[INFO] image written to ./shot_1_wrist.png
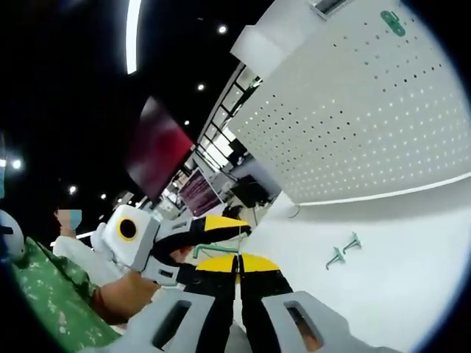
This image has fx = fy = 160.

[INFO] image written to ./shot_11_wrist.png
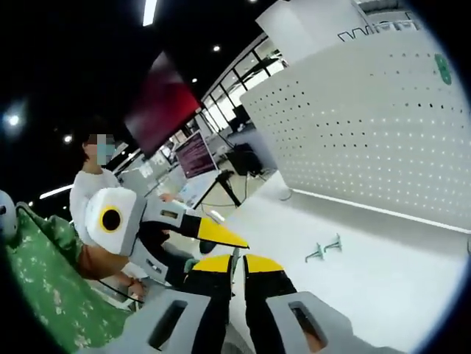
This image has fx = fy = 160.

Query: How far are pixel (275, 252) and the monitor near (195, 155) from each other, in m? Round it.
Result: 0.67 meters
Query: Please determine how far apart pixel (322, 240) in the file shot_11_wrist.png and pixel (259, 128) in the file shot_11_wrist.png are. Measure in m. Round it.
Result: 0.37 meters
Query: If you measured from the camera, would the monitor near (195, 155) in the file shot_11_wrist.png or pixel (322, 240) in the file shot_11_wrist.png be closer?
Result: pixel (322, 240) in the file shot_11_wrist.png
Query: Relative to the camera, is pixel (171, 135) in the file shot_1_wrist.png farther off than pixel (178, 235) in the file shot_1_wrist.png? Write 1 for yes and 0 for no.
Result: 1
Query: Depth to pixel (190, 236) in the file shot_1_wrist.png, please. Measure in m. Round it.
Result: 0.17 meters
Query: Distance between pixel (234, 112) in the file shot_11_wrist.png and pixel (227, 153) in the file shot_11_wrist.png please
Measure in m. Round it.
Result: 0.81 meters
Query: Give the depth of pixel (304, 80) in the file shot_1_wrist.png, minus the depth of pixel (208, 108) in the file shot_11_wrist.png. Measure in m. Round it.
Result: -5.36 meters
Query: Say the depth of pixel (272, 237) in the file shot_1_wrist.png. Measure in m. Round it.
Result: 0.50 meters
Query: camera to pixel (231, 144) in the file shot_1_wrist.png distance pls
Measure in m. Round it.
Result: 2.97 meters
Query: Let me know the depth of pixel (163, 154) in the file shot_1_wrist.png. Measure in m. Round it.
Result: 0.69 meters
